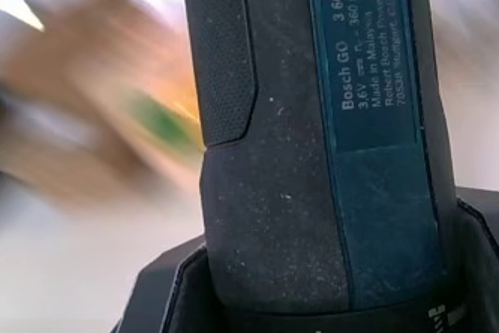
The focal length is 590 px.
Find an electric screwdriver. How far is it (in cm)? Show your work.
Pixel: (328, 197)
Edges: (203, 167), (447, 137)
Size in pixels = sqrt((447 - 203)**2 + (167 - 137)**2) = 246 px
Physical size ~ 3.2 cm
Depth = focal length * physical size / size in pixels = 590 * 3.2 / 246 = 7.7 cm
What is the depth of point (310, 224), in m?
0.072
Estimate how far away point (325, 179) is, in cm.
7.1
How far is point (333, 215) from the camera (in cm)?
7.1
